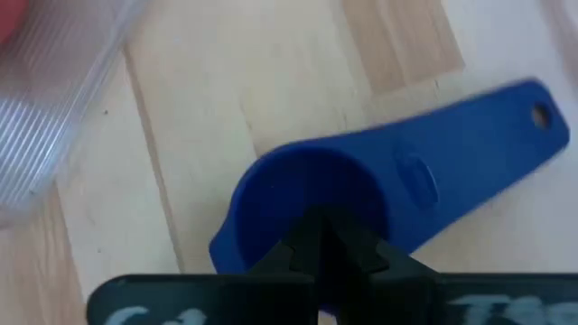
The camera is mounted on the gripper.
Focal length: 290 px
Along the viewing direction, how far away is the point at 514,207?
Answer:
Approx. 11 centimeters
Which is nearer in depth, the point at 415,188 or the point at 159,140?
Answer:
The point at 415,188
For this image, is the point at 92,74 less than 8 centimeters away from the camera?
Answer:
No
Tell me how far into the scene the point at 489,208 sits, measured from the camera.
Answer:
Approx. 11 centimeters
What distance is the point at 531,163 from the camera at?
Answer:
Approx. 10 centimeters
